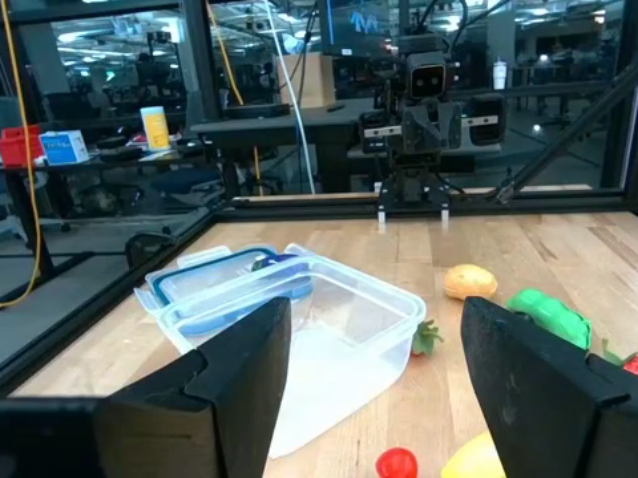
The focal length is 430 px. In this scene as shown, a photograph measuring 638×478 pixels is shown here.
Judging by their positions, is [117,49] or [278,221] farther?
[117,49]

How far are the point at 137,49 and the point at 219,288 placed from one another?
3.490m

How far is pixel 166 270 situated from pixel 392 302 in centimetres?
37.1

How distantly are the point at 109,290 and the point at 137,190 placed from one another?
3.381 m

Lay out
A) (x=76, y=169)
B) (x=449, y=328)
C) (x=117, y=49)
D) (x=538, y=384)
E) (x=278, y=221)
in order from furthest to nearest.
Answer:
(x=117, y=49), (x=76, y=169), (x=278, y=221), (x=449, y=328), (x=538, y=384)

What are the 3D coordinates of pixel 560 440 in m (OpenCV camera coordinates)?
(0.038, 0.032, 0.065)

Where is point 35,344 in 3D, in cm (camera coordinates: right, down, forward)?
(-28.3, 10.6, 44.0)

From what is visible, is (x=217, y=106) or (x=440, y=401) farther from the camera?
(x=217, y=106)

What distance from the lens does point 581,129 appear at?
25.50 inches

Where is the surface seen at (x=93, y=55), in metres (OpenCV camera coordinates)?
(-1.721, -1.410, 3.375)

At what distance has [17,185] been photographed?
2519 millimetres

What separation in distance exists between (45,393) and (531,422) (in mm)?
422

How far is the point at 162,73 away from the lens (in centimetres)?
337.1

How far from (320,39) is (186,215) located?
269.2cm

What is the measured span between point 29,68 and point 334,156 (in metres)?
3.467

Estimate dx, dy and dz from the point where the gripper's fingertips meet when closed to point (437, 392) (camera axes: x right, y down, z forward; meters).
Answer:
(0.078, 0.101, 0.224)

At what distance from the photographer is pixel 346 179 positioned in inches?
42.83

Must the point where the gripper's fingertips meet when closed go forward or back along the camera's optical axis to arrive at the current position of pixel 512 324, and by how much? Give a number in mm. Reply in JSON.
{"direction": "back", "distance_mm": 24}

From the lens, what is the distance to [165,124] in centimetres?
215.7

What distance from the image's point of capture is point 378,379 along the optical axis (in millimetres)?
338

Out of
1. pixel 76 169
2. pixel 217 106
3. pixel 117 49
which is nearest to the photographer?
pixel 217 106

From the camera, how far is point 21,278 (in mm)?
2744

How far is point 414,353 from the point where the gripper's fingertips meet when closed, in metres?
0.294

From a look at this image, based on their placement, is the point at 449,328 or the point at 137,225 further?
the point at 137,225

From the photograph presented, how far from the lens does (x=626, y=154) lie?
66.0cm

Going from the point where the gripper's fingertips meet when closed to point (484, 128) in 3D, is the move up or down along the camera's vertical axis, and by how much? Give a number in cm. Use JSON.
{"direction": "up", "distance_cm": 16.5}

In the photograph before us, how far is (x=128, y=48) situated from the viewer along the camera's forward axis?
333.5 centimetres
